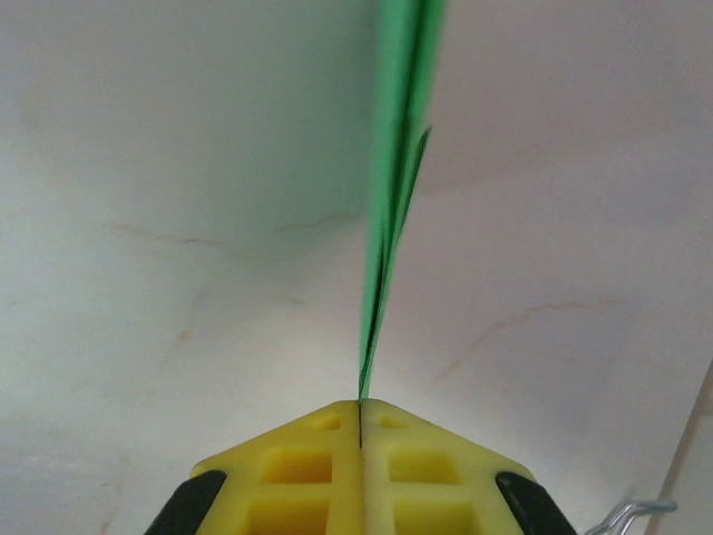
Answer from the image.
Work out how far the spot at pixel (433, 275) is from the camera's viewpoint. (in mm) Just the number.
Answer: 215
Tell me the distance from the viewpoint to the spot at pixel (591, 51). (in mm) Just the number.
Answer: 254
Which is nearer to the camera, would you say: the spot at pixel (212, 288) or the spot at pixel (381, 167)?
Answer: spot at pixel (212, 288)
